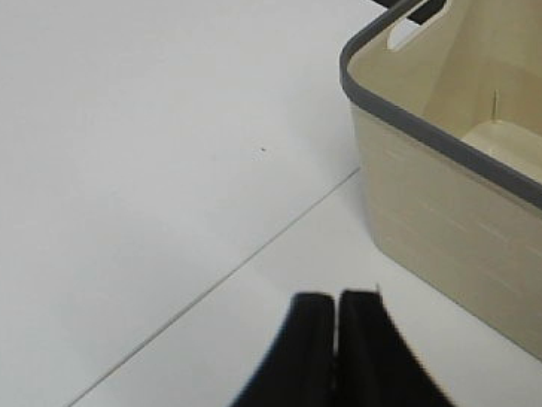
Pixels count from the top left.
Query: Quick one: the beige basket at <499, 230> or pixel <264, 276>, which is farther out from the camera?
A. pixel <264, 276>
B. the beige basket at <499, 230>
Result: A
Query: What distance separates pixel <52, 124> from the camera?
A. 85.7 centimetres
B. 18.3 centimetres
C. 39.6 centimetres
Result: A
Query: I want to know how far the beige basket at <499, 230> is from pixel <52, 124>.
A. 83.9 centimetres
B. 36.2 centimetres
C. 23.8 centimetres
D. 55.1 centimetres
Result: D
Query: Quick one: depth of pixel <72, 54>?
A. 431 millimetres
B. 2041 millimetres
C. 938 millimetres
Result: C
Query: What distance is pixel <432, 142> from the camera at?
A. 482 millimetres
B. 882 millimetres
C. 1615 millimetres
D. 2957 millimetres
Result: A
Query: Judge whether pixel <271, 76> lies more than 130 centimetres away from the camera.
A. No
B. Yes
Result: A
